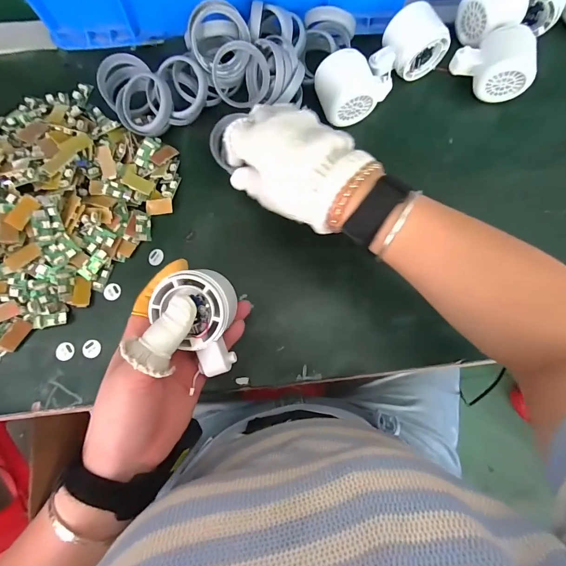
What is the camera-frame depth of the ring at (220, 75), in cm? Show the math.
Edges: (240, 40), (240, 108)
Physical size across the line of sight: about 7.2 cm
Size in pixels = 108 - 40 = 68 px
Focal length: about 340 px
Depth = focal length * physical size / size in pixels = 340 * 7.2 / 68 = 36.0 cm
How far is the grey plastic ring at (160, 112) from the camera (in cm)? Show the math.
Edges: (147, 71), (147, 136)
Physical size across the line of sight: about 7.0 cm
Size in pixels = 136 - 71 = 65 px
Depth = focal length * physical size / size in pixels = 340 * 7.0 / 65 = 36.6 cm
